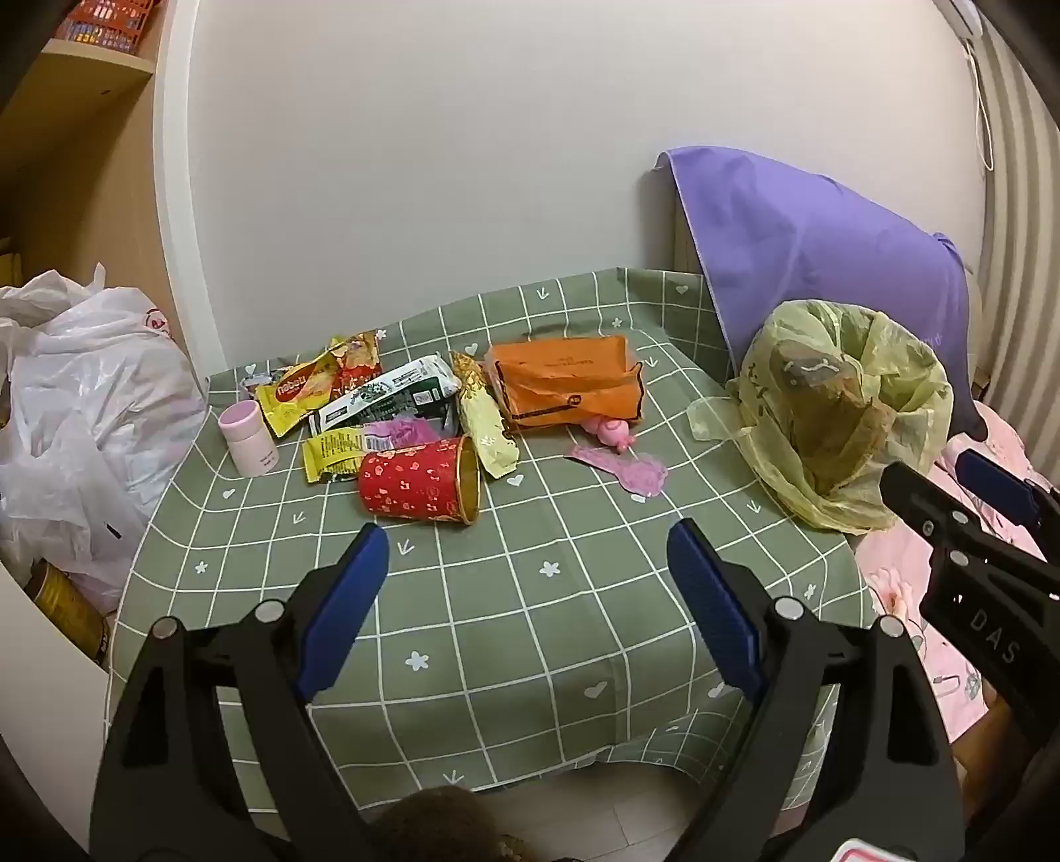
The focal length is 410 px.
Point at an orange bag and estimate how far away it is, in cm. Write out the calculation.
Position in the image: (570, 388)
Opposite edges: (493, 386), (641, 377)
Apparent size = √((641 - 493)² + (386 - 377)²) = 148 px
Physical size ≈ 14.2 cm
Depth = focal length × physical size / apparent size = 410 × 14.2 / 148 = 39.3 cm
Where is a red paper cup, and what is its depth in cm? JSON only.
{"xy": [418, 488], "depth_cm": 28.5}
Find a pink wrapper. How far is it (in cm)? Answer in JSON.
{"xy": [627, 471], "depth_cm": 35.8}
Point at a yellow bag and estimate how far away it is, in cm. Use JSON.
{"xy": [842, 412], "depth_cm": 24.6}
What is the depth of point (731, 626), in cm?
6.9
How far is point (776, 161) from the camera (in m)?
0.41
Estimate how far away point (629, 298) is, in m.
0.49
